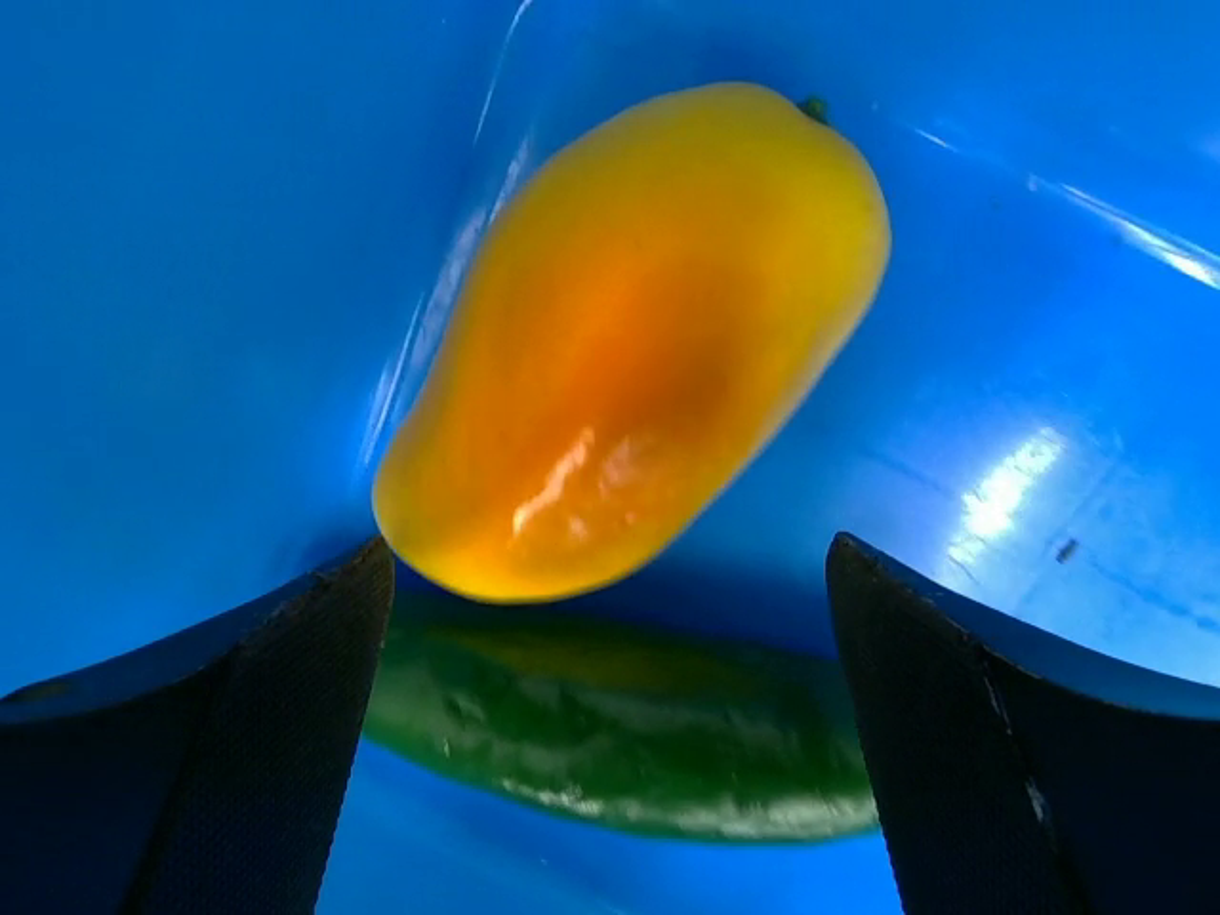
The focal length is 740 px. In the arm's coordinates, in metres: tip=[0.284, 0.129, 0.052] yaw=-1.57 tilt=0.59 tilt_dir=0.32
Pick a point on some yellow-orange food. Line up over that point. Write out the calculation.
Yellow-orange food: pixel (639, 334)
Where the gripper would land: (605, 538)
Offset right in the picture: about 0.008 m
Offset up in the picture: about 0.043 m
Picture right, in the arm's axes = (cos(yaw), sin(yaw)) = (cos(-1.57), sin(-1.57)) = (0.001, -1.000)
Picture up, in the arm's axes = (-sin(yaw), cos(yaw)) = (1.000, 0.001)
Move = offset right * picture right + offset up * picture up = 0.008 * (0.001, -1.000) + 0.043 * (1.000, 0.001) = (0.043, -0.008) m
Goal = tip + move = (0.284, 0.129) + (0.043, -0.008) = (0.327, 0.121) m
Distance to move = sqrt(0.043^2 + (-0.008)^2) = 0.044 m
Lined up already (within 0.02 m)? 0.044 >= 0.02, so no
